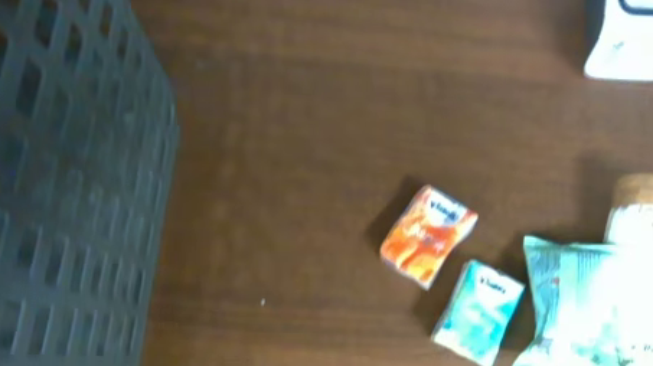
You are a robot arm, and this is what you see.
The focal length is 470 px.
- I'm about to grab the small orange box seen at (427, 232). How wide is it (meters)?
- 0.05 meters
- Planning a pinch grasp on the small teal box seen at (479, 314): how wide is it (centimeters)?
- 5 centimeters
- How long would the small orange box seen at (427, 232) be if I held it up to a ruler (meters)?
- 0.08 meters
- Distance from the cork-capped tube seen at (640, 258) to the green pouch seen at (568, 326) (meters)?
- 0.09 meters
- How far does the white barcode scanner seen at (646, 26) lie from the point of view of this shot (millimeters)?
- 404 millimeters
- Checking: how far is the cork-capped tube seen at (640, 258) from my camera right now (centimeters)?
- 38 centimeters
